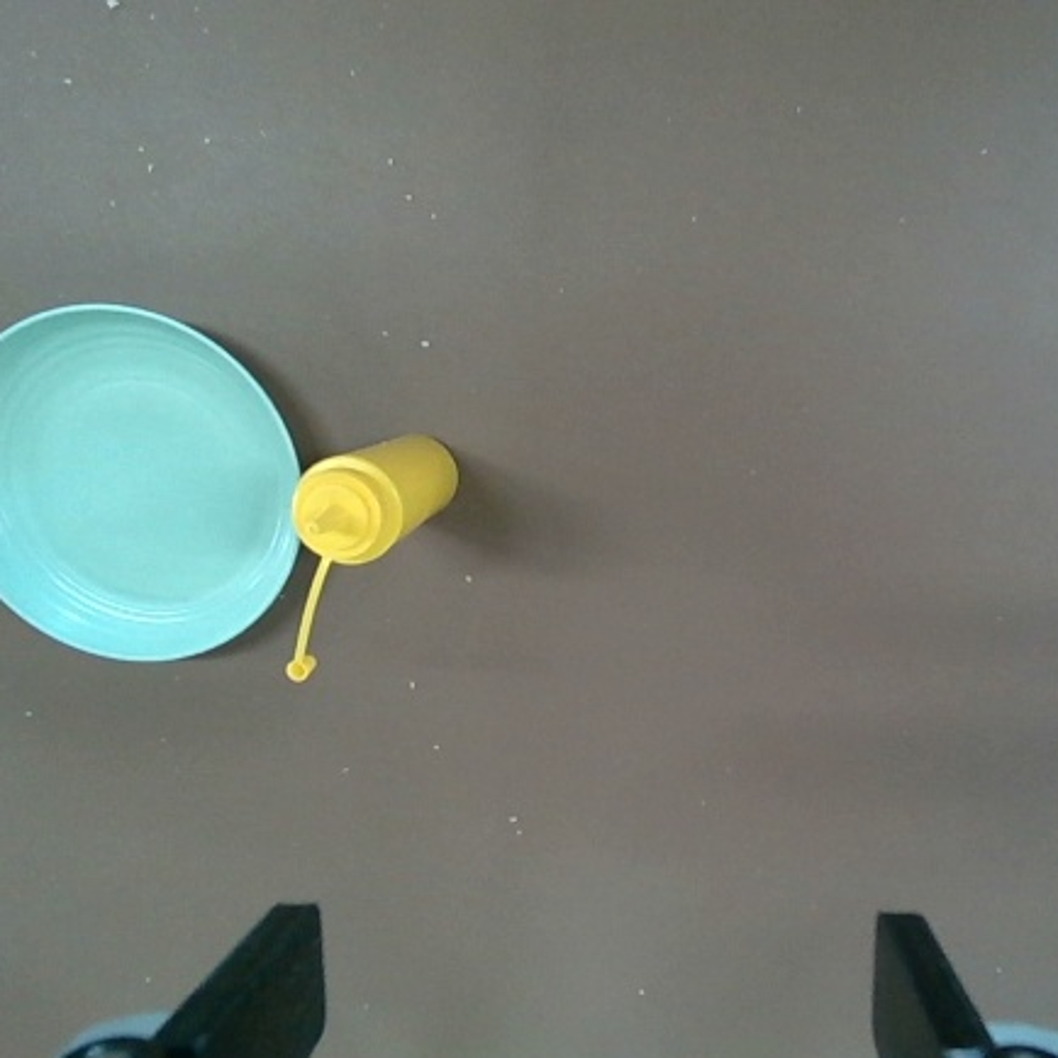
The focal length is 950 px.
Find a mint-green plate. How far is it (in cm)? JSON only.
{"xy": [118, 464], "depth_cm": 53.3}
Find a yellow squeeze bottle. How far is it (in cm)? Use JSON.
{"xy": [362, 500], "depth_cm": 39.5}
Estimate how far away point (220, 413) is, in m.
0.523
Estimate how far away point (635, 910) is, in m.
0.614
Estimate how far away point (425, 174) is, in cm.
50.3
